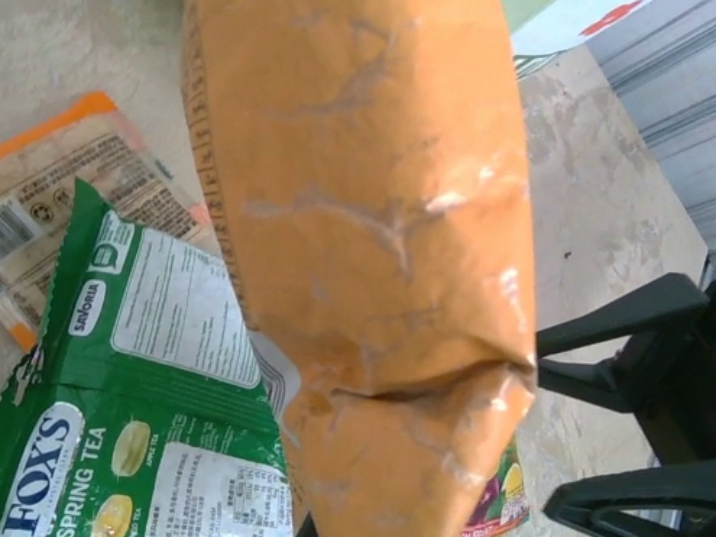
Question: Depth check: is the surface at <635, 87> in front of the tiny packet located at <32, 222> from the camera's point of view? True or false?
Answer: false

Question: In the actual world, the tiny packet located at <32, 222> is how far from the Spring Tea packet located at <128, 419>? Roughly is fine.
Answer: ~3 inches

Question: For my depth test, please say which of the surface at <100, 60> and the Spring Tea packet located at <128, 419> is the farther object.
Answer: the surface at <100, 60>

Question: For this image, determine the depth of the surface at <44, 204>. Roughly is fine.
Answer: ~8 inches

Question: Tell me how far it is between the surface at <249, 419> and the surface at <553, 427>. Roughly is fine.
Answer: ~9 inches

